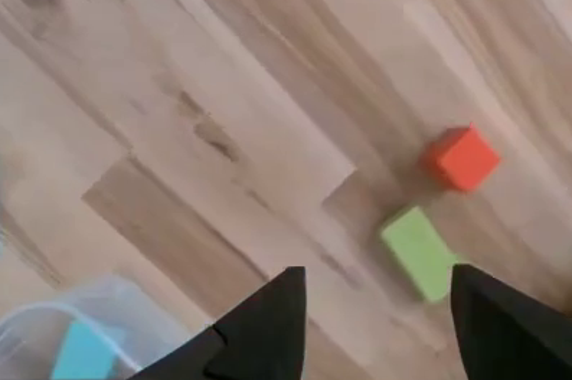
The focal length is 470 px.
Prompt: If the gripper must move toward the red cube at (x=461, y=159), should it shift left or right in this view?
Response: Right.

Prompt: If one arm comes in from the left edge of the photo and another from the right, which arm is nearer to the green block at (x=418, y=252), right or left?
Response: Right.

